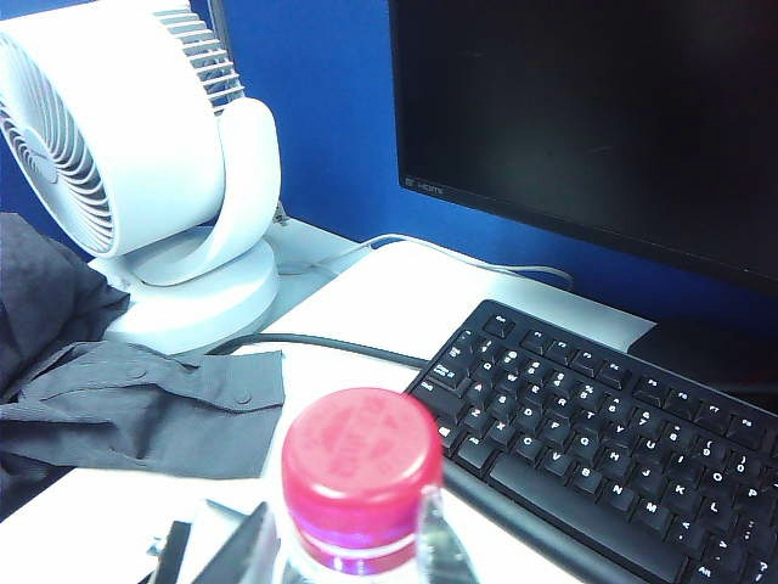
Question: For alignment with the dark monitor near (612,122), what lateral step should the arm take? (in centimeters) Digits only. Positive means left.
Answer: -12

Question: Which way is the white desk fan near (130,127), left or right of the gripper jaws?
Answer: left

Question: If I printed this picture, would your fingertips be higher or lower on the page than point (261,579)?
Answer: higher

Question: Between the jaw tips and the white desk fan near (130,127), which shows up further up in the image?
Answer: the white desk fan near (130,127)

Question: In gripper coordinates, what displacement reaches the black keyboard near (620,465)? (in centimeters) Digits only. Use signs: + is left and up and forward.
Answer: -14, -18, 17

